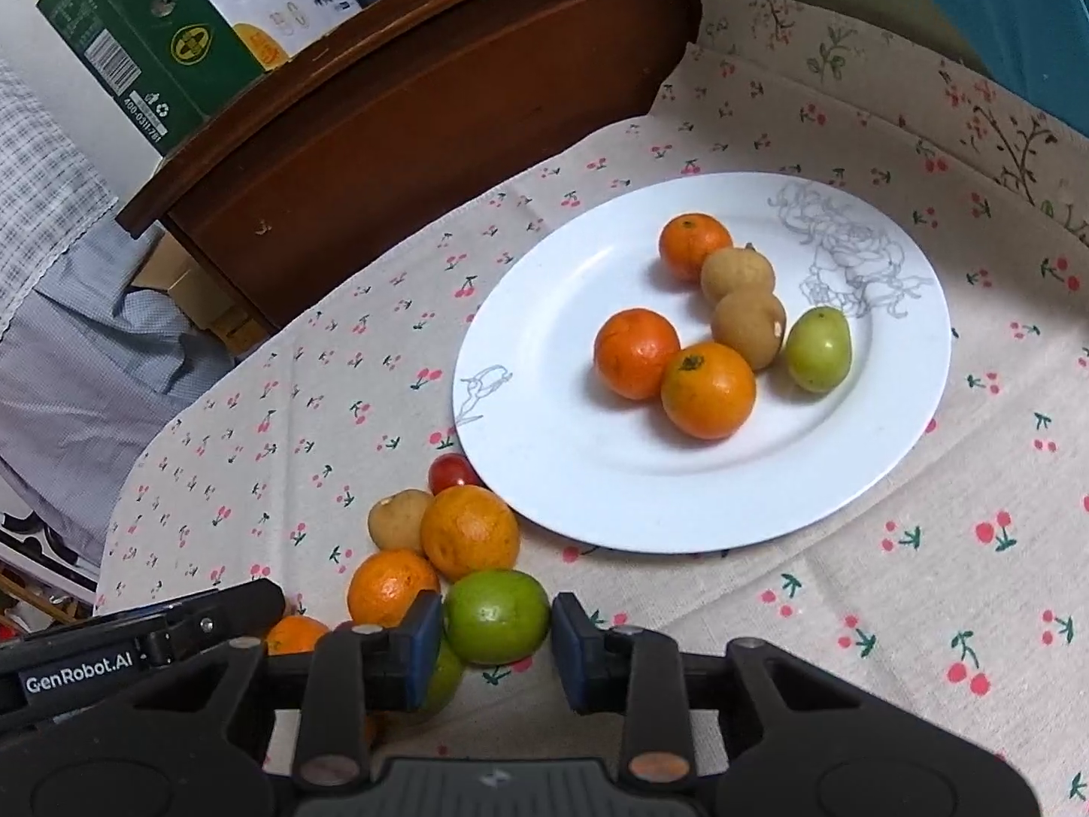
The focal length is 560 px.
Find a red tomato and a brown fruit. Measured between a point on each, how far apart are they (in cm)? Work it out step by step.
Red tomato: at (454, 471), depth ≈ 20.9 cm
Brown fruit: at (397, 520), depth ≈ 20.2 cm
Gap across the image ≈ 2.7 cm
Depth gap = 20.9 - 20.2 = 0.7 cm
Distance = √(gap across the image² + depth gap²) = √(2.7² + 0.7²) = 2.8 cm
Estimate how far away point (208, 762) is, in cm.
5.3
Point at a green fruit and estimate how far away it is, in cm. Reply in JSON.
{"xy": [495, 615], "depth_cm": 13.9}
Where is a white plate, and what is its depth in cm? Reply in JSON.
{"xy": [560, 449], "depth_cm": 20.1}
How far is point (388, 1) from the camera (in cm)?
25.4
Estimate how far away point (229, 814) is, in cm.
4.5
